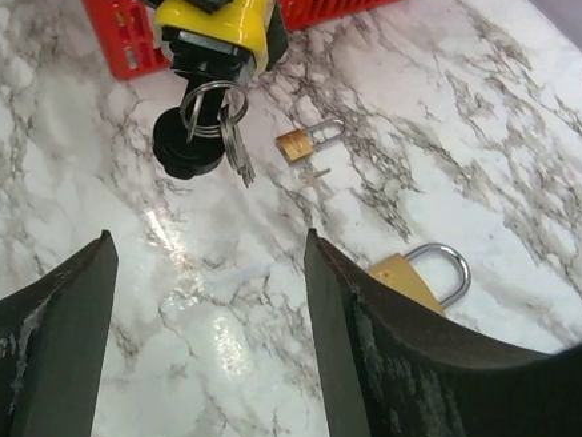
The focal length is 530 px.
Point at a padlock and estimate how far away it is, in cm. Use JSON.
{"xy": [394, 271], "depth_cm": 45.1}
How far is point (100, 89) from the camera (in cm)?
54.8
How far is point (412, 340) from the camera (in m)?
0.077
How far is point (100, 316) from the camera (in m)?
0.129
